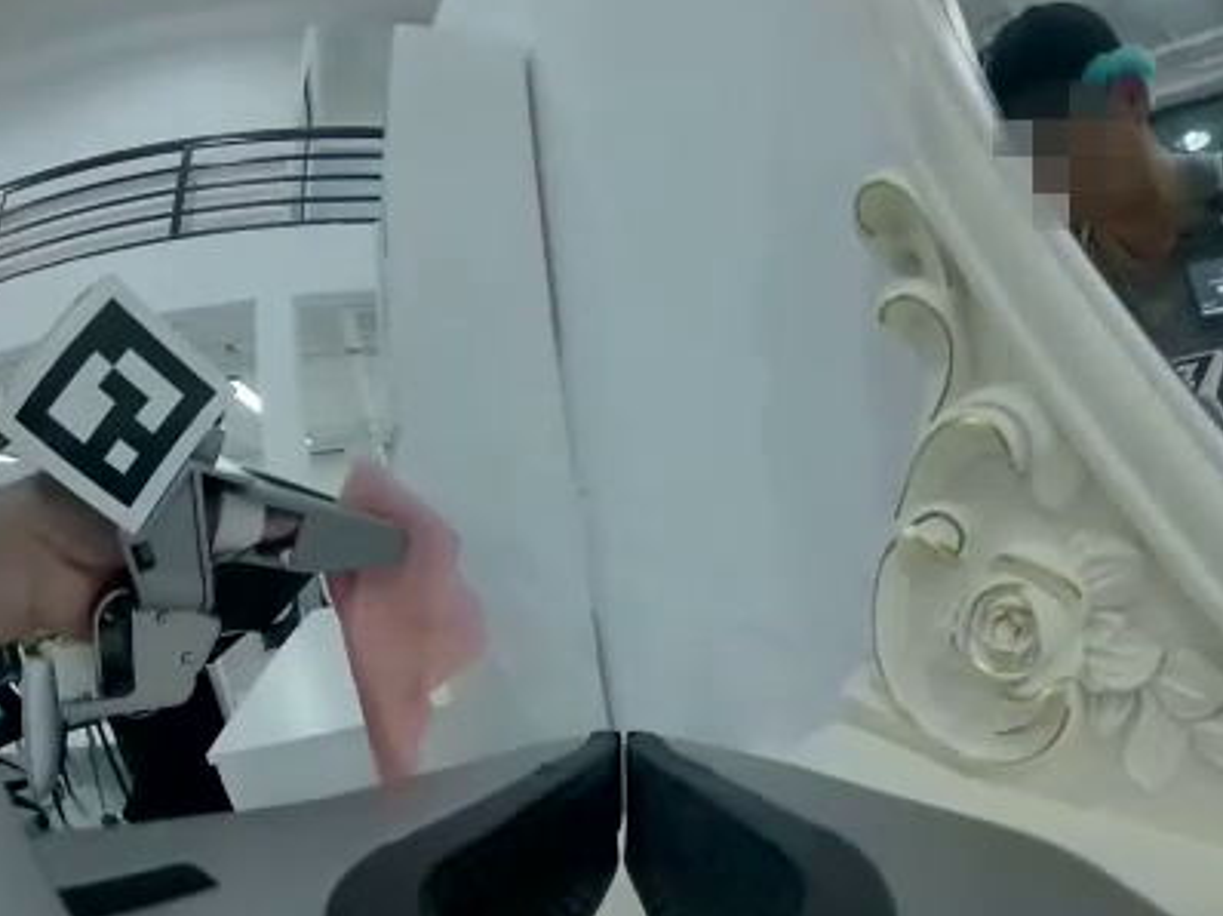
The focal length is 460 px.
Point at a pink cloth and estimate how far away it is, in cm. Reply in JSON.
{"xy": [413, 622], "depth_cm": 26.4}
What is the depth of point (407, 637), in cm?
26.3
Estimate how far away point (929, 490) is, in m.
0.221
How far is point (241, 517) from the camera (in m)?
0.166
